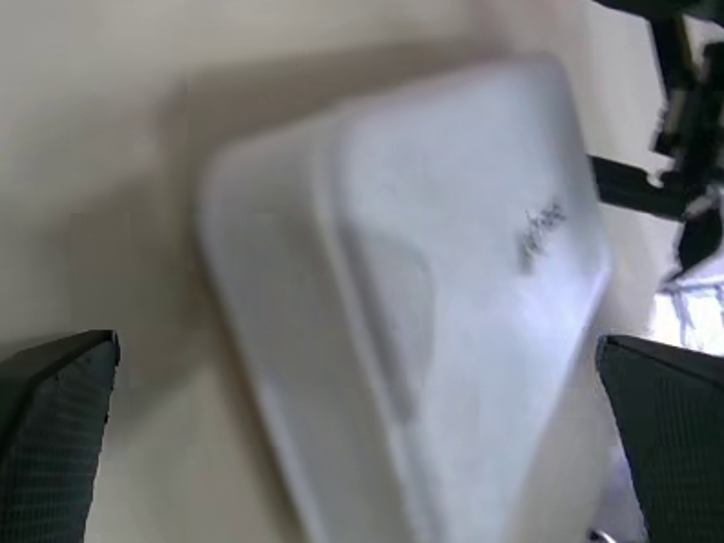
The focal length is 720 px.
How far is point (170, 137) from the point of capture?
0.402ft

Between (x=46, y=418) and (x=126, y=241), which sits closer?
(x=46, y=418)

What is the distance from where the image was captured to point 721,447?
76 mm

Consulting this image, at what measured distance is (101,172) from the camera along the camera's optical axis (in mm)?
108

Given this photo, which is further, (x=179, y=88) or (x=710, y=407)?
(x=179, y=88)

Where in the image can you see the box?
[433, 303]

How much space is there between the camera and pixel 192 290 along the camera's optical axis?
0.119 m

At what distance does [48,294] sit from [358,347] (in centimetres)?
4.5

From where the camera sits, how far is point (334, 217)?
0.103 m

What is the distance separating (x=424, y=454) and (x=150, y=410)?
43 mm

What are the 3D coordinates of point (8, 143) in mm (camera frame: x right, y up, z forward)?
(-49, 18, 96)

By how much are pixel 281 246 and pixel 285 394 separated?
0.083 feet

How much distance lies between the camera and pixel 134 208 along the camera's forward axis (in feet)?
0.368

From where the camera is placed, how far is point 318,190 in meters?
0.103

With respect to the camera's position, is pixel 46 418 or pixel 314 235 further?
pixel 314 235

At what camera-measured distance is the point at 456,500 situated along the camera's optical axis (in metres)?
0.118

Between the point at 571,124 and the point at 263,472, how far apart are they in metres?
0.168

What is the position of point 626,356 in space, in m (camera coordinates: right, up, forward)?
(0.035, -0.011, 0.099)
